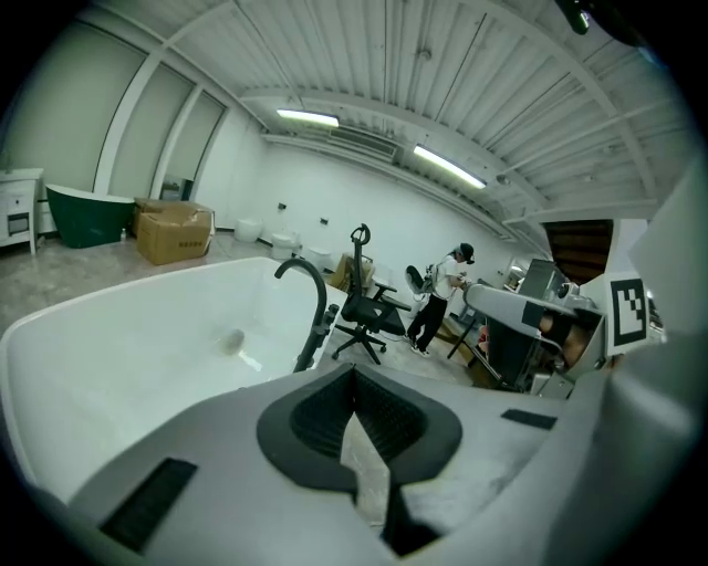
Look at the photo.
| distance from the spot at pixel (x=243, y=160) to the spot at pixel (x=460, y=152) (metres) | 4.22 |
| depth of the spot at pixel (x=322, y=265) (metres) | 3.37 |
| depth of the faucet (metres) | 0.43 |
